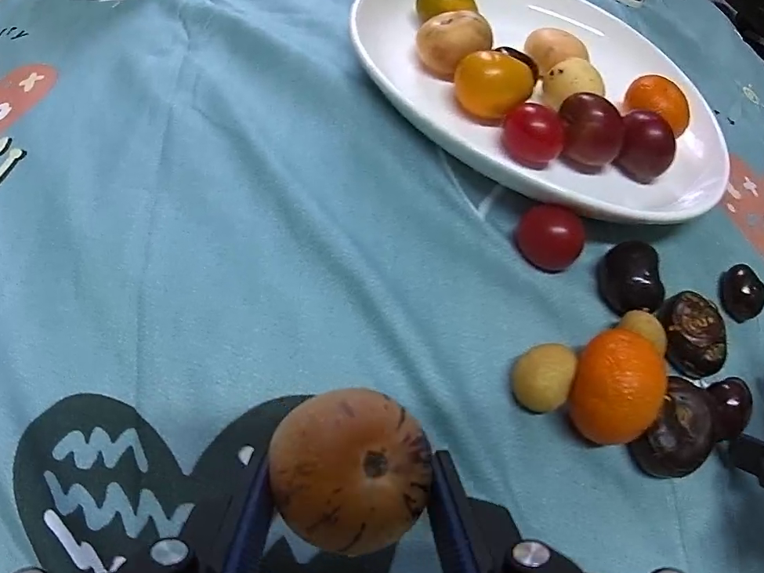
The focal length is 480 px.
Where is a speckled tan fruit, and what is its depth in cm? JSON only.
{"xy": [349, 458], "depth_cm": 10.1}
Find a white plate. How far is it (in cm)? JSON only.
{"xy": [515, 2], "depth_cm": 28.7}
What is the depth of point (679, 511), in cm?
16.8
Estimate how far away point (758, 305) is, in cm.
19.8
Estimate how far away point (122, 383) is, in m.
0.172
